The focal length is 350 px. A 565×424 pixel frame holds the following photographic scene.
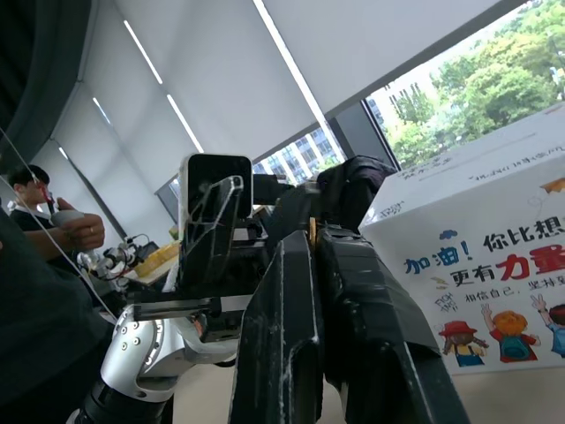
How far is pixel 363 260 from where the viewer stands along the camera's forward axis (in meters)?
0.072

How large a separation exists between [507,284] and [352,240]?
0.551 ft

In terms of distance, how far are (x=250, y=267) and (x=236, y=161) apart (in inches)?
2.20

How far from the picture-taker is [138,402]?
245 millimetres

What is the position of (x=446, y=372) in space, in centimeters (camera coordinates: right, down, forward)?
(2.8, 2.6, 5.7)

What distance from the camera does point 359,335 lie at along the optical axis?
2.25 inches

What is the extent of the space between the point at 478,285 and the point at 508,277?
16 mm

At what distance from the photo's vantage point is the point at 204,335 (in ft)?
0.561

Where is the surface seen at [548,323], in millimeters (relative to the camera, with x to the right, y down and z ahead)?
(155, 62, 197)

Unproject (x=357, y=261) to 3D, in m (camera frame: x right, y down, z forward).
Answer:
(0.016, 0.010, 0.071)

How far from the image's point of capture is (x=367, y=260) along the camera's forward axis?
72 mm

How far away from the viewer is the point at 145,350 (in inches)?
9.31

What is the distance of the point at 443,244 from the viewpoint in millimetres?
206

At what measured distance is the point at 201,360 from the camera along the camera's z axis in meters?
0.236

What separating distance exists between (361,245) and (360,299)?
0.82 inches

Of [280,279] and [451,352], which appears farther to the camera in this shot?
[451,352]

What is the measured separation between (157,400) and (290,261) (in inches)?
9.13

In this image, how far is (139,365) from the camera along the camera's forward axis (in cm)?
23.7
